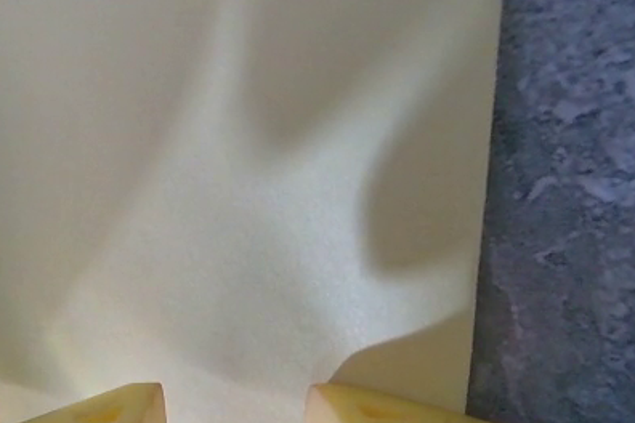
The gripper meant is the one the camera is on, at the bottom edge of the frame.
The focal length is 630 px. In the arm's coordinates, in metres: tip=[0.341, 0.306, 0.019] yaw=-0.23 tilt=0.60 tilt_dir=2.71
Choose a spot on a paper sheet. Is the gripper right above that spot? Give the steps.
Paper sheet: at (204, 7)
Spot straight below the gripper: (263, 393)
Error right in the picture ≈ -0.006 m
Error up in the picture ≈ 0.058 m
Picture right, in the arm's axes = (cos(yaw), sin(yaw)) = (cos(-0.23), sin(-0.23)) = (0.974, -0.228)
Picture up, in the arm's axes = (-sin(yaw), cos(yaw)) = (0.228, 0.974)
Move = error right * picture right + error up * picture up = -0.006 * (0.974, -0.228) + 0.058 * (0.228, 0.974) = (0.007, 0.058) m
Goal = tip + move = (0.341, 0.306) + (0.007, 0.058) = (0.348, 0.364) m
Length of the move = sqrt(0.007^2 + 0.058^2) = 0.058 m
Lined up (within 0.02 m)? 0.058 >= 0.02, so no
